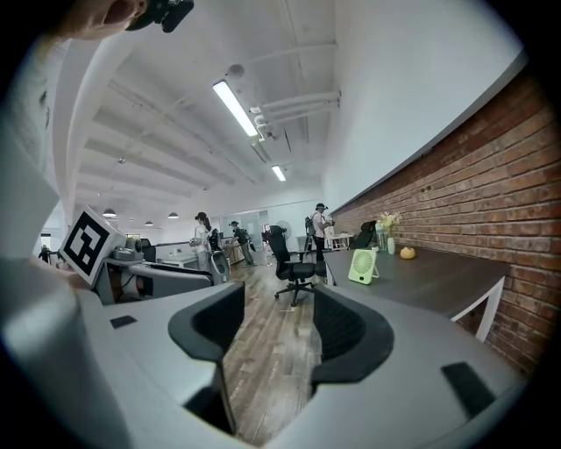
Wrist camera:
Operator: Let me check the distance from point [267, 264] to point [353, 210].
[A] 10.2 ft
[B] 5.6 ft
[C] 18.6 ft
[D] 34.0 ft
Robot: A
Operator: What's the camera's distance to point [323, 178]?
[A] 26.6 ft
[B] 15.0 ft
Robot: B
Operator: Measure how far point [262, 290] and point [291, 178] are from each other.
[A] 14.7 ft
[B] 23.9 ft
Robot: A
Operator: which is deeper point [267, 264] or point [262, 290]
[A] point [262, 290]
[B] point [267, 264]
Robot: B
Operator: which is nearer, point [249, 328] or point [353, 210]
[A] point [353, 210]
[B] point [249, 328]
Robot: B
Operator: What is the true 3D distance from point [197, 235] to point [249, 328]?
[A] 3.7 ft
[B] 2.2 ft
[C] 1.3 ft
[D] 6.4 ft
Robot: D
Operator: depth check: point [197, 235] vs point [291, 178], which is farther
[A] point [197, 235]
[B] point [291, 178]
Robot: B
